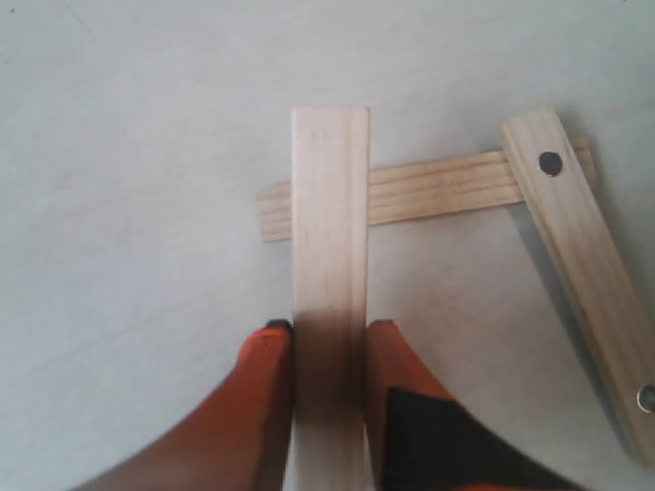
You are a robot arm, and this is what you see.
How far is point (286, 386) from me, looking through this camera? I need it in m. 0.086 m
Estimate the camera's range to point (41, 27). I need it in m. 0.180 m
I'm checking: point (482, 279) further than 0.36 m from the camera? no
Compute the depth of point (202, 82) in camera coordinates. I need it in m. 0.176 m
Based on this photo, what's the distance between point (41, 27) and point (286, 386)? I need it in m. 0.164 m
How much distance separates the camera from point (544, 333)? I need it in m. 0.158 m
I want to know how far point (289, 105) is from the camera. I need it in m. 0.175 m
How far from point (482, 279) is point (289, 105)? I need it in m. 0.087 m
